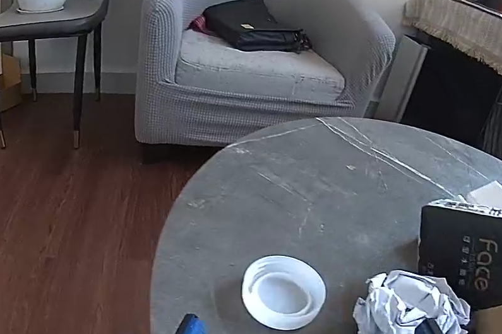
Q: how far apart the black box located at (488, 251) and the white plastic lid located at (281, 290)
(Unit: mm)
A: 109 millimetres
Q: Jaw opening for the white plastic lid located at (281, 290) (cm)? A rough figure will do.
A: 4 centimetres
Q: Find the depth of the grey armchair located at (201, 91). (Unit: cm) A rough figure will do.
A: 95 centimetres
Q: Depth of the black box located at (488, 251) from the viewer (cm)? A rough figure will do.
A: 19 centimetres
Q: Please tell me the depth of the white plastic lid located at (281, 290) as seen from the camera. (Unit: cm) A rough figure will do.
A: 19 centimetres
